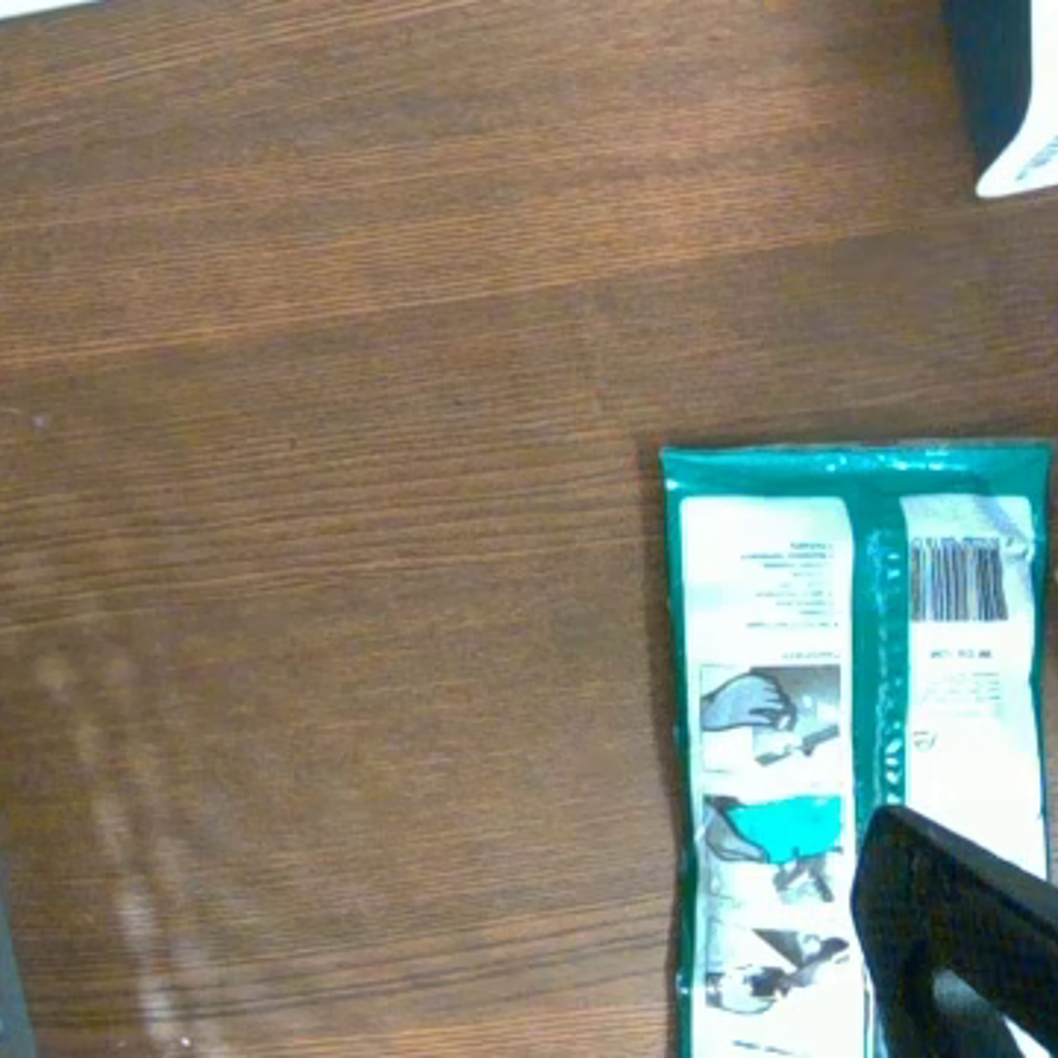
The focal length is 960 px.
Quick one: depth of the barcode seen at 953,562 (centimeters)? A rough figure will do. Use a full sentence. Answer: From the lens, the barcode seen at 953,562 is about 35 cm away.
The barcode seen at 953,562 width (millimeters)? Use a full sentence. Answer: The real-world width of the barcode seen at 953,562 is close to 33 mm.
